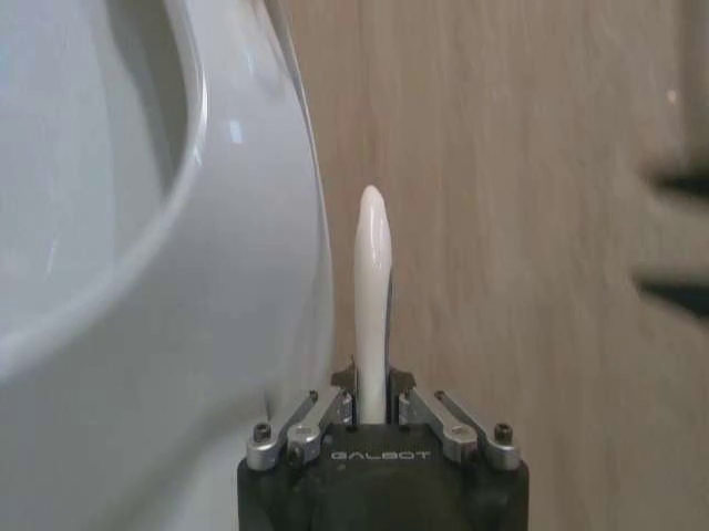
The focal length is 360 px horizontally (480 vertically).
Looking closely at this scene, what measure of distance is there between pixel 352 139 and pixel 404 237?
153 millimetres

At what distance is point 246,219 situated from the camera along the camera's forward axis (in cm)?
20.0

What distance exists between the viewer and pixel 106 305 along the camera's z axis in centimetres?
14.2

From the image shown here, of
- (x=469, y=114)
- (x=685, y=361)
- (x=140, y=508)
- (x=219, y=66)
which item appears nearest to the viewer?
(x=140, y=508)

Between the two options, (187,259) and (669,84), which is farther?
(669,84)

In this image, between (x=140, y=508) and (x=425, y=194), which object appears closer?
(x=140, y=508)

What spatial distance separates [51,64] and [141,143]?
0.054 meters

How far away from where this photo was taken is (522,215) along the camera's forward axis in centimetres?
45.1

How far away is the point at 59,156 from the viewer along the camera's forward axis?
0.619ft

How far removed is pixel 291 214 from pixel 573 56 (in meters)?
0.397

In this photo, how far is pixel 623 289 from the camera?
0.395 m

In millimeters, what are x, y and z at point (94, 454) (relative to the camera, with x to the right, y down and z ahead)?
(-103, 54, 141)

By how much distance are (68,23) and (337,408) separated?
0.225 m

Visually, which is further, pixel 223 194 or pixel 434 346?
pixel 434 346

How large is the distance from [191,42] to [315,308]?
0.139m

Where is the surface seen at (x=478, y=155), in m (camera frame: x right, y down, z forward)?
(0.160, -0.115, 0.482)

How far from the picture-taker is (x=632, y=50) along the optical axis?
1.322ft

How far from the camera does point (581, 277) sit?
415mm

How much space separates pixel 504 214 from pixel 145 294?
41.8cm

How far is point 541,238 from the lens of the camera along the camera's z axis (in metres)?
0.439

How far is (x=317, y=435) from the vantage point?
123 millimetres

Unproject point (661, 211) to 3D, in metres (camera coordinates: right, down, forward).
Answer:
(0.323, -0.047, 0.382)

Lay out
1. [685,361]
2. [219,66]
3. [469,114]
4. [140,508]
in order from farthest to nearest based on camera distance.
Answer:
[469,114] → [685,361] → [219,66] → [140,508]
